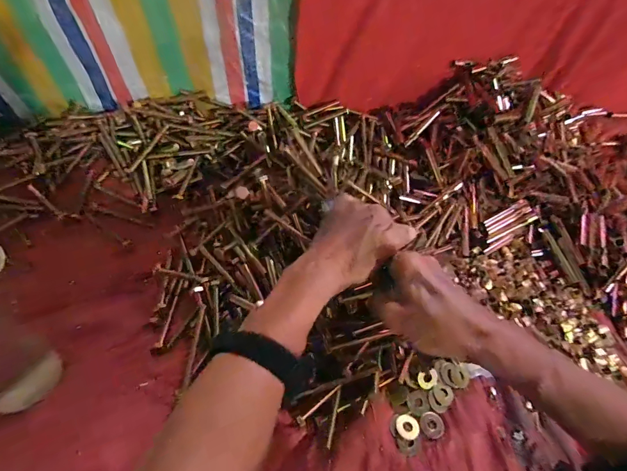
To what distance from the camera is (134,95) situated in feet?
2.017

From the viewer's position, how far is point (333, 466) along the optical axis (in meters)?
0.361

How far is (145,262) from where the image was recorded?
1.574ft

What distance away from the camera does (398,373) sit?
1.317 feet

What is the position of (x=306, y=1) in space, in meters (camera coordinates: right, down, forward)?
(-0.010, -0.340, 0.519)

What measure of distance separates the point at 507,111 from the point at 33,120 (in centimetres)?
78.2

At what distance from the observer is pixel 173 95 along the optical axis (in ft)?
2.051

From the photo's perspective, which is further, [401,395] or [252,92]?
[252,92]

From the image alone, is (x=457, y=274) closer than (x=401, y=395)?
No

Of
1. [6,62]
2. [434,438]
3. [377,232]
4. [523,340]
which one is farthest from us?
[6,62]

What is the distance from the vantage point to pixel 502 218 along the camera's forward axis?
54.2 cm

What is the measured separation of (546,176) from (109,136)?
2.299 ft

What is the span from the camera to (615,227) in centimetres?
50.8

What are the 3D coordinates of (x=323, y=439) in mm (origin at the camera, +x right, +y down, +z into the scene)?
(10, 210, 369)

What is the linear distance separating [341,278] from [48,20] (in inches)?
22.41

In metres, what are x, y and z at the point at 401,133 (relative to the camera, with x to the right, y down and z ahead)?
(0.154, -0.179, 0.626)

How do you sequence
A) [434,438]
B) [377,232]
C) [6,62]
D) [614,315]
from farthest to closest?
[6,62]
[614,315]
[434,438]
[377,232]

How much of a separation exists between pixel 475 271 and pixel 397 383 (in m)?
0.198

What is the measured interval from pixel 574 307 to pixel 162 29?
2.294ft

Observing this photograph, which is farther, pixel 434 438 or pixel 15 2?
pixel 15 2

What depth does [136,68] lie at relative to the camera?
583 mm

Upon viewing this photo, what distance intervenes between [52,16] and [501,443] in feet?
2.602

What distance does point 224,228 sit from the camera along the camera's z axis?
49.7 centimetres
